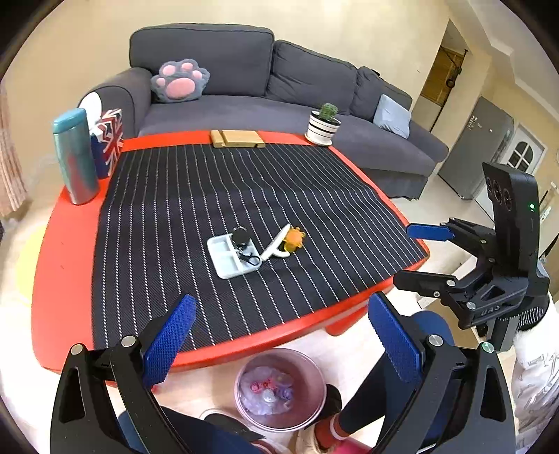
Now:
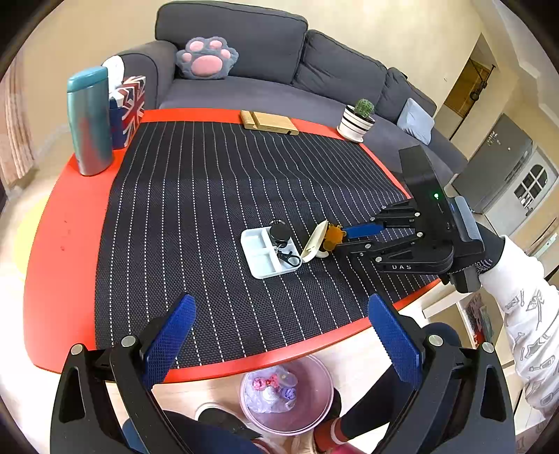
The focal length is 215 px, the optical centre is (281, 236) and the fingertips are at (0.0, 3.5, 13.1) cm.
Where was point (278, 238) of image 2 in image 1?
[239, 242]
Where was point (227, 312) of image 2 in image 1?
[198, 308]
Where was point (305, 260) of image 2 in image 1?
[263, 259]
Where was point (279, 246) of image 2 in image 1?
[239, 249]
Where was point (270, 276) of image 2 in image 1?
[234, 275]
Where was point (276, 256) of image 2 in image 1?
[238, 258]
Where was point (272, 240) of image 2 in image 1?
[233, 244]
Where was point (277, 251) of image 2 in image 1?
[238, 253]
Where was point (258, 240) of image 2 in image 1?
[222, 246]
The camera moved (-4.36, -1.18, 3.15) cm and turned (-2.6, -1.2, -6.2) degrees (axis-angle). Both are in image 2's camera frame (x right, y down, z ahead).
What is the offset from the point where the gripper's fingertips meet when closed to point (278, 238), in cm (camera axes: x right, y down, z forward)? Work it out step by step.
Same point in image 1: (239, 242)
Lens distortion: small
With the camera's turn undone = (239, 242) rotated by (2.6, 1.2, 6.2) degrees = (244, 228)
Shift in x = 244 - 278 = -34 px
Pixels from centre = 244 - 281 = -37 px
Depth = (focal length · move right - pixels from centre · move ahead) / shift = (215 · (-4.36) - (-37) · 3.15) / (-34) = (-937.4 - (-116.55)) / (-34) = -820.85 / (-34) = 24.1 cm
Right of the camera = (x - centre x) · depth / focal length = (278 - 281) · 24.1 / 215 = -0.3 cm
Down from the camera = (y - centre y) · depth / focal length = (238 - 236) · 24.1 / 215 = 0.2 cm
Offset = (right, down, depth) - fingertips = (-0.3, 0.2, 24.1) - (0.0, 3.5, 13.1) = (-0.3, -3.3, 11.0) cm
Between the fingers? no
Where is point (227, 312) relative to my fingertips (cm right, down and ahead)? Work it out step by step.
Same point in image 1: (198, 308)
Lens distortion: too large to triangulate
Estimated depth ≈ 18.6 cm
Right of the camera ≈ -5.0 cm
Down from the camera ≈ 7.0 cm
Offset = (right, down, depth) - fingertips = (-5.0, 7.0, 18.6) - (0.0, 3.5, 13.1) = (-5.0, 3.5, 5.5) cm
Between the fingers? no
